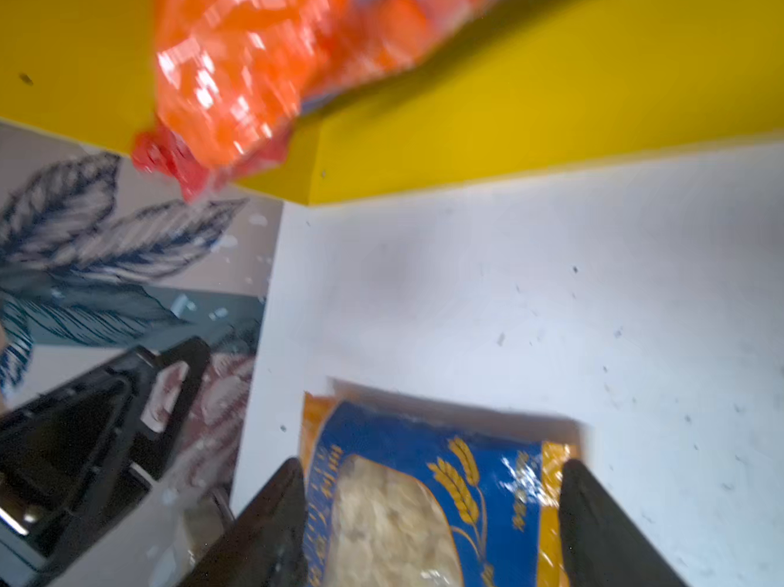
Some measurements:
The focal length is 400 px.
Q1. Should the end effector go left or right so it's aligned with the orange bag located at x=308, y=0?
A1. left

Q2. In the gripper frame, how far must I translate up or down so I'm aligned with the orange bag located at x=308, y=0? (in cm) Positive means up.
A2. 10.0

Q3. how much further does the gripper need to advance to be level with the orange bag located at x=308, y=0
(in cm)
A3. 9.7

